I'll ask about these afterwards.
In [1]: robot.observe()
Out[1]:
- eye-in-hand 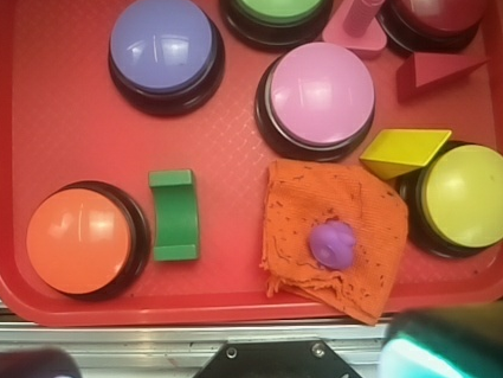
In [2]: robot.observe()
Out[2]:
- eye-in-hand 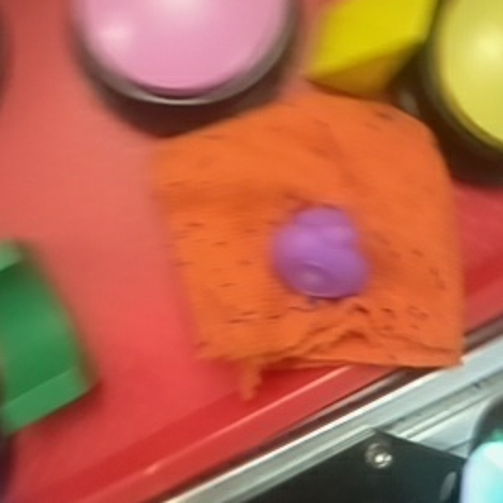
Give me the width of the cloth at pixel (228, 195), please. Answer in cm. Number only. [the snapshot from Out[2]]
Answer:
9.8
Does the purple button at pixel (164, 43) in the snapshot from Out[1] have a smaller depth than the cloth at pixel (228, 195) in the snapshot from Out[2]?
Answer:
No
